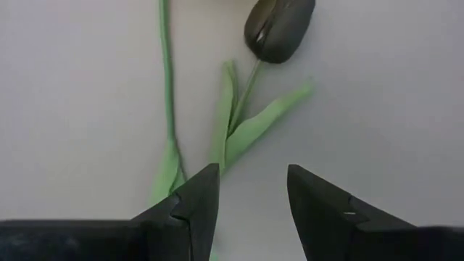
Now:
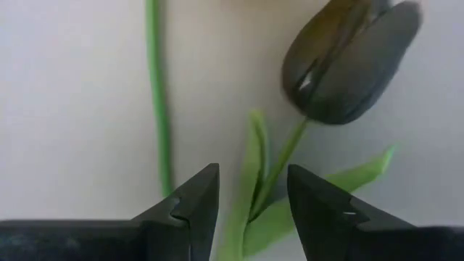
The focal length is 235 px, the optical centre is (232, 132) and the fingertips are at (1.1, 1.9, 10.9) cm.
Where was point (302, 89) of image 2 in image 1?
[258, 41]
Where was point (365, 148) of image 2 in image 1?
[297, 80]
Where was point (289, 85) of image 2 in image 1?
[250, 40]
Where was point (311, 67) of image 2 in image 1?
[263, 25]
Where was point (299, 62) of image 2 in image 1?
[256, 22]
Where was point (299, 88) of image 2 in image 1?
[257, 41]
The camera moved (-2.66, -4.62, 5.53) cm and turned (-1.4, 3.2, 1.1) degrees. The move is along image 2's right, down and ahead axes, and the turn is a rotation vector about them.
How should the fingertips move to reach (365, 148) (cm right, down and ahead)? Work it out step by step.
Match in image 1: (297, 80)
Lens distortion: small
With the camera's turn undone = (297, 80) rotated by (1.4, -3.2, -1.1) degrees = (282, 74)
Parallax in x = 282 - 365 = -83 px
Pixels from centre = 282 - 232 = 50 px
Depth = (focal length * move right - pixels from centre * move ahead) / parallax = (235 * (-2.66) - 50 * 5.53) / (-83) = (-625.1 - 276.5) / (-83) = -901.6 / (-83) = 10.9 cm
Right of the camera = (x - centre x) * depth / focal length = (365 - 232) * 10.9 / 235 = 6.2 cm
Down from the camera = (y - centre y) * depth / focal length = (148 - 132) * 10.9 / 235 = 0.7 cm
From the fingertips = (right, down, depth) - fingertips = (6.2, 0.7, 10.9) - (1.1, 1.9, 10.9) = (5.1, -1.2, 0.0) cm
If I closed now, would that point be between the fingertips? no
